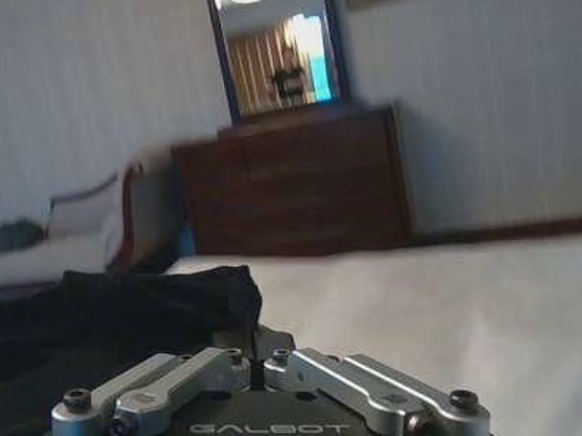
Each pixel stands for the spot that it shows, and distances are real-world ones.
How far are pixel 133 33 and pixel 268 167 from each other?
4.296 feet

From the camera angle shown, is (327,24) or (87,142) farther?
(87,142)

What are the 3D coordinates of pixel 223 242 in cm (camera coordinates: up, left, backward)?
(-13.0, 37.2, -311.4)

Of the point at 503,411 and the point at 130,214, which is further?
the point at 130,214

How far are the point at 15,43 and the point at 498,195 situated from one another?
123.25 inches

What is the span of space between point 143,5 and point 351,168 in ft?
5.415

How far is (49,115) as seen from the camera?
145.54 inches

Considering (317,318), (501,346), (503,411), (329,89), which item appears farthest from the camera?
(329,89)

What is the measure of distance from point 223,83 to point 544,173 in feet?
5.927

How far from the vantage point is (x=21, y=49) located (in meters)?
3.620

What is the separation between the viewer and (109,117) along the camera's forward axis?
3.607m

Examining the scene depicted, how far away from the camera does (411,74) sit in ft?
10.400

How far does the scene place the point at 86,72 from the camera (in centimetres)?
356.4

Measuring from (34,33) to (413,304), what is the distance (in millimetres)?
3400

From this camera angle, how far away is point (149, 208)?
3071 mm

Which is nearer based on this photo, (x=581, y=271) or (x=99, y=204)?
(x=581, y=271)

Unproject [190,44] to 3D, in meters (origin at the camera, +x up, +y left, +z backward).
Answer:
(1.034, 0.598, -3.375)

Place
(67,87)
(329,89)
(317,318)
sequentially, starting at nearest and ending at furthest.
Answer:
1. (317,318)
2. (329,89)
3. (67,87)

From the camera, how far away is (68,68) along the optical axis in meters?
3.580

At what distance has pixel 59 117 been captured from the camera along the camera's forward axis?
3.684m

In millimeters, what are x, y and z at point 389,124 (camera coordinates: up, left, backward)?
(441, -455, -2775)

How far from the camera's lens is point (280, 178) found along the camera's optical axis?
2.953 m

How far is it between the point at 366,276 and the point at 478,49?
86.46 inches
